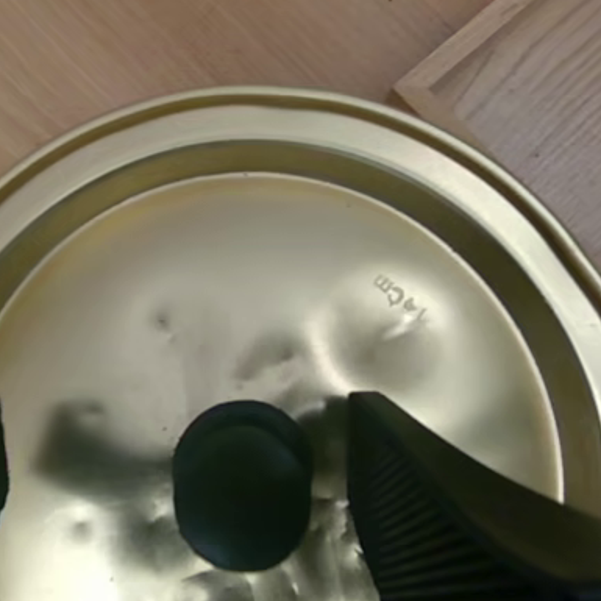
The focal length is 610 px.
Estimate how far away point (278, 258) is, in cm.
13.7
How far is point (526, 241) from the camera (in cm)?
13.3
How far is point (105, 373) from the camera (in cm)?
13.3
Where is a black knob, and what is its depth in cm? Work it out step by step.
Location: (241, 456)
Endpoints: (174, 486), (309, 486)
Size in pixels = 309 - 174 = 135 px
Actual size: about 2.3 cm
Depth = focal length * actual size / size in pixels = 610 * 2.3 / 135 = 10.4 cm
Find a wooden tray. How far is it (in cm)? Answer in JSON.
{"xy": [589, 78], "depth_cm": 20.3}
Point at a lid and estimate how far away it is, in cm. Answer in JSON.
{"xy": [289, 250], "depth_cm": 13.7}
